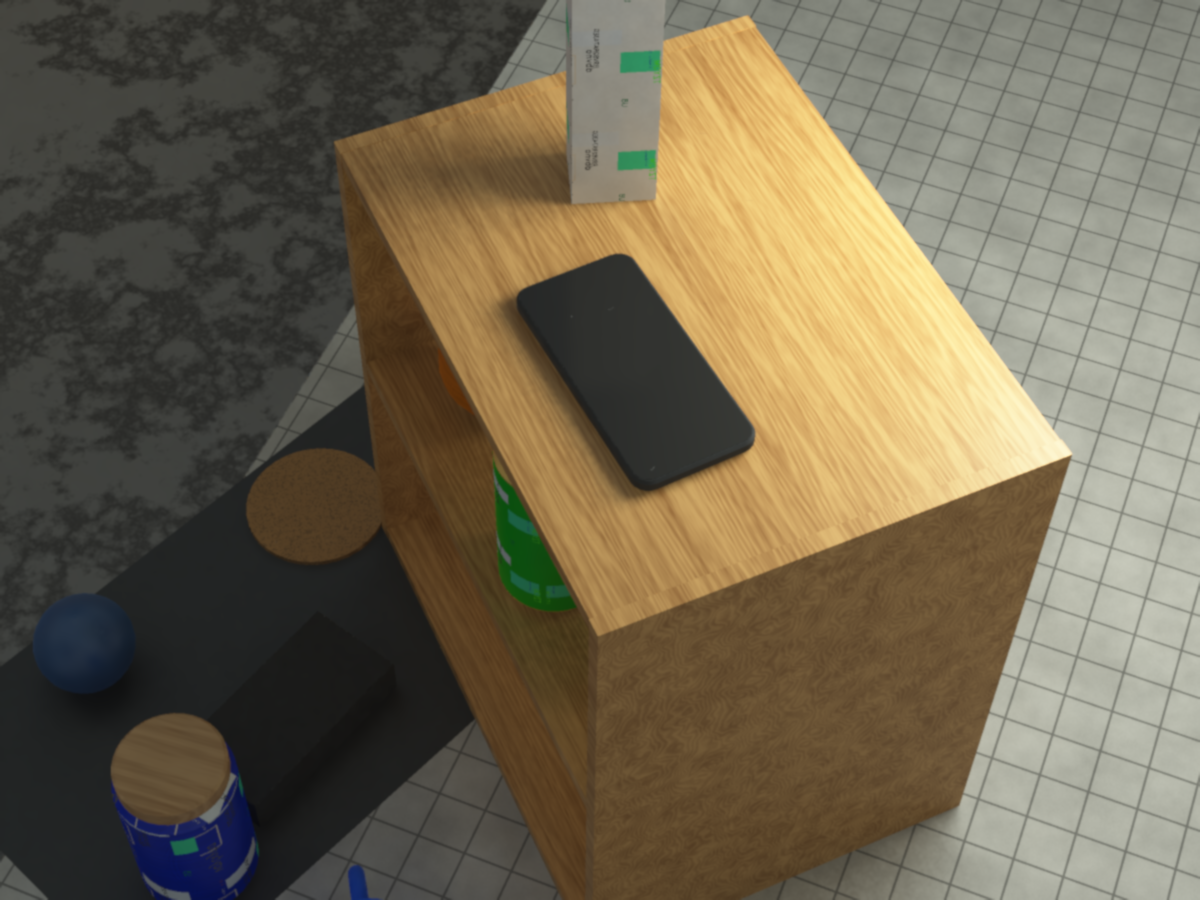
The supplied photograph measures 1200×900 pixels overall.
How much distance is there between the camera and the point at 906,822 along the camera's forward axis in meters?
1.343

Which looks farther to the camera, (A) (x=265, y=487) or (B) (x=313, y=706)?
(A) (x=265, y=487)

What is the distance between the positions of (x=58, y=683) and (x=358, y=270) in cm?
35.5

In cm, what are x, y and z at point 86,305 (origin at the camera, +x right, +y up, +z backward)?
(-68.7, 19.3, -278.4)

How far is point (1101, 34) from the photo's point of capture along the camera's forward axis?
5.947ft

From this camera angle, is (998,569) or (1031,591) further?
(1031,591)

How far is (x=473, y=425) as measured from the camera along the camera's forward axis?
51.09 inches

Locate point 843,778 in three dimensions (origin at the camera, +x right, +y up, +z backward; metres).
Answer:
(0.146, -0.196, -1.244)

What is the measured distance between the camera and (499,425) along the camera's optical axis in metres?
1.063

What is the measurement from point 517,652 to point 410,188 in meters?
0.272

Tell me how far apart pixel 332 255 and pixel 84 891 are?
1.620 meters

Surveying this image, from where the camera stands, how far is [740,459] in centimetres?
105.1

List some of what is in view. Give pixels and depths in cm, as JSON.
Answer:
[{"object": "phone", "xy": [635, 371], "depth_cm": 107.5}, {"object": "ball", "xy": [84, 643], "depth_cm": 135.7}]

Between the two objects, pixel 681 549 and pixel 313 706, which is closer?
pixel 681 549

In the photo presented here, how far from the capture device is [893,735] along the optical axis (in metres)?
1.228

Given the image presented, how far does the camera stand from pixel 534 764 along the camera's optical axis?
1.364 m

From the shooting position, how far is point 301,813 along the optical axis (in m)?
1.353

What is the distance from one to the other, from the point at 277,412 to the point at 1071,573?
142.6 centimetres
